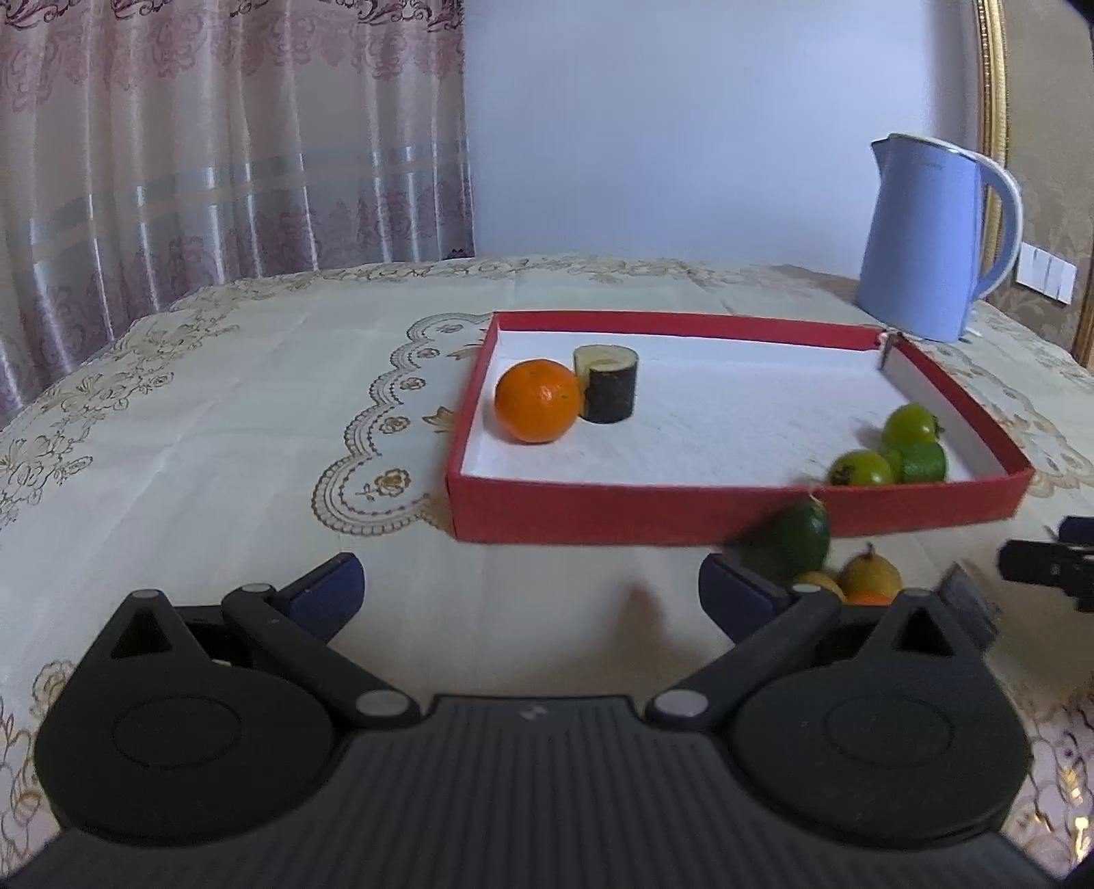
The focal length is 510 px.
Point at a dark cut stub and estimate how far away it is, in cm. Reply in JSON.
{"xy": [606, 383], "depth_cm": 26.6}
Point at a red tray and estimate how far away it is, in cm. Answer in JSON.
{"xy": [616, 510], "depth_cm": 19.0}
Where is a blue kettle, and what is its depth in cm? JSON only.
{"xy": [930, 240], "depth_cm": 40.6}
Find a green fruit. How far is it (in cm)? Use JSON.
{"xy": [790, 539], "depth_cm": 16.7}
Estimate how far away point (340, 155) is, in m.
0.876
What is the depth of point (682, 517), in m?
0.189
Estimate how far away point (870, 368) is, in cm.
34.3
